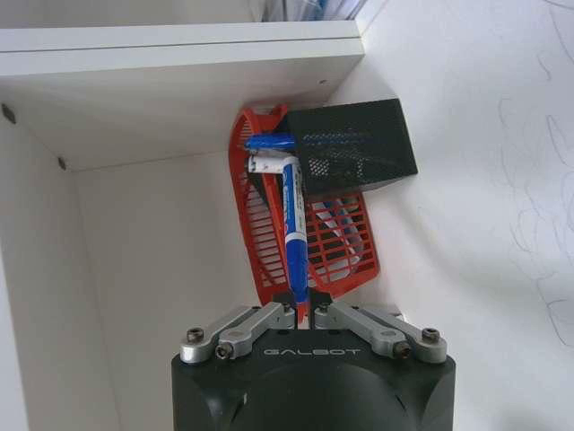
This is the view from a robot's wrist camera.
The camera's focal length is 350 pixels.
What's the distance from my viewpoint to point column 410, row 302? Approx. 36.1 cm.
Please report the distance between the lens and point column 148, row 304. Approx. 47.6 cm.
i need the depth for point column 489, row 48 Approx. 22.6 cm.
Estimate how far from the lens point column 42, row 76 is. Approx. 26.9 cm.
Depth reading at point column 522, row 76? Approx. 21.0 cm.
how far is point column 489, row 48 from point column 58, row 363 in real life Approx. 40.7 cm.
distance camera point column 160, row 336 Approx. 47.4 cm.
